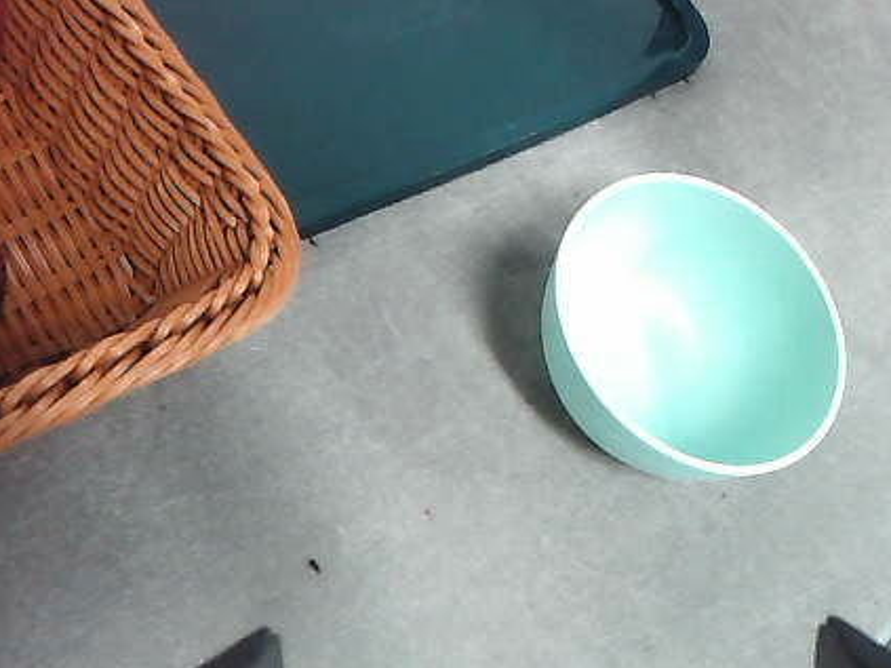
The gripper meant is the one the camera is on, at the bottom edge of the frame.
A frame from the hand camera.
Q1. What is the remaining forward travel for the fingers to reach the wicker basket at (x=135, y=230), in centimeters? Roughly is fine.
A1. 21 cm

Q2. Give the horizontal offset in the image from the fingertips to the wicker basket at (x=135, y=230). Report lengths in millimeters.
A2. 136 mm left

